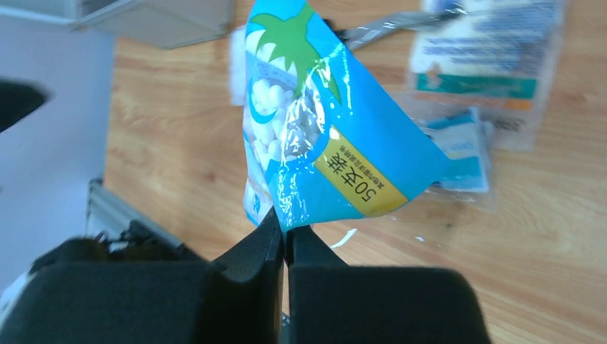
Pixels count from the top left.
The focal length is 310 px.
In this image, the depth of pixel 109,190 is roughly 61.3cm.
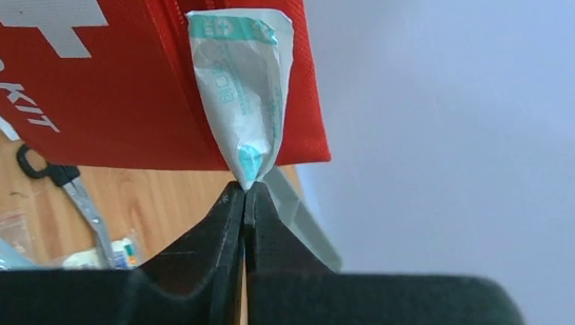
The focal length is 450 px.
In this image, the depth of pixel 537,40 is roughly 59.7cm.
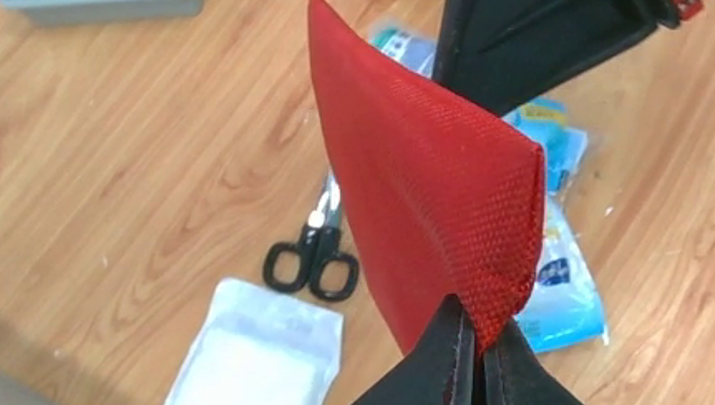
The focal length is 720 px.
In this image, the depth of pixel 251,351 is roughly 44.8cm.
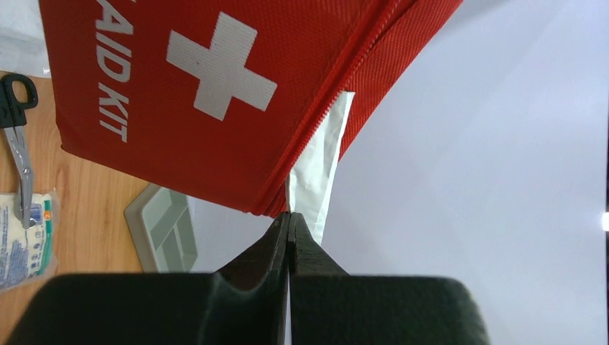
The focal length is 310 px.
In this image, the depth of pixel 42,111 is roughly 31.8cm.
